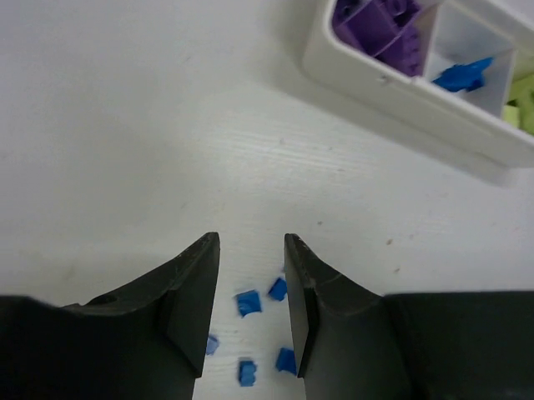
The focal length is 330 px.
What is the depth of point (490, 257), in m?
0.327
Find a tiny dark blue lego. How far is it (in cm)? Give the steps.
Position in the image: (249, 303)
Edges: (238, 306), (260, 300)
Span in pixels = sqrt((260 - 238)^2 + (306 - 300)^2) = 23 px
True span ≈ 1.7 cm
Depth = focal length * true span / span in pixels = 330 * 1.7 / 23 = 24.4 cm
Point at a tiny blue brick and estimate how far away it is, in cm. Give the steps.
Position in the image: (286, 362)
Edges: (285, 371), (291, 350)
Span in pixels = sqrt((291 - 285)^2 + (371 - 350)^2) = 22 px
True span ≈ 1.6 cm
Depth = focal length * true span / span in pixels = 330 * 1.6 / 22 = 24.0 cm
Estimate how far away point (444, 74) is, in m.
0.294
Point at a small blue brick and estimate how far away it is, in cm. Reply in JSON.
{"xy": [247, 367], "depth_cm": 24.2}
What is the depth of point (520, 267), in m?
0.340
